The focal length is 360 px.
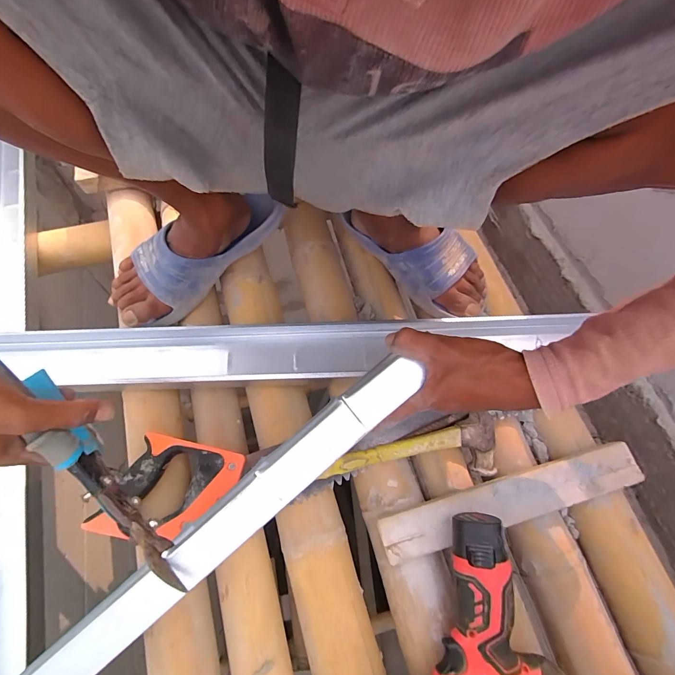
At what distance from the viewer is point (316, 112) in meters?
0.310

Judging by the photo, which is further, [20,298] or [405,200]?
[20,298]

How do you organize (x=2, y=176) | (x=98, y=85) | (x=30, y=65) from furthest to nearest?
(x=2, y=176) > (x=98, y=85) > (x=30, y=65)

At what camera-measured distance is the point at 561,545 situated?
0.408 m

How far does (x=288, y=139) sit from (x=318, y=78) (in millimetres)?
61

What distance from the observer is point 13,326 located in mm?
499

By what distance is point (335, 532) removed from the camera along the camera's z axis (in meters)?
0.400

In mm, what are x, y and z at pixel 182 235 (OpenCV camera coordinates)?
(-194, -125, 447)

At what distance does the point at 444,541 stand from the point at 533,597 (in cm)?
15.1

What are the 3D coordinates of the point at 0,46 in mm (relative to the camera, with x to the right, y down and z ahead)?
(-153, -131, 165)

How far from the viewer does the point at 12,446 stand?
250 millimetres

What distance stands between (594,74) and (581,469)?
386 mm

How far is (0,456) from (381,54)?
1.169ft

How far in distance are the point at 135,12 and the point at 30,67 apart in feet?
0.200

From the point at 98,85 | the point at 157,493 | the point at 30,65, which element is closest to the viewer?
the point at 30,65

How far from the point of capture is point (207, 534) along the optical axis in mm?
289

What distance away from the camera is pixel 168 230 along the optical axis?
47.5 centimetres

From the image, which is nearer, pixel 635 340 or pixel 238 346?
pixel 635 340

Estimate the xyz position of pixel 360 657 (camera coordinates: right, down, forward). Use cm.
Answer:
(2.4, 33.0, 34.7)

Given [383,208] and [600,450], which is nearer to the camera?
[383,208]

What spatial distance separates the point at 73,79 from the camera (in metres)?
0.189

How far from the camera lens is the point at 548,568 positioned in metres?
0.401

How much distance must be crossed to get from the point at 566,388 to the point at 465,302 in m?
0.252
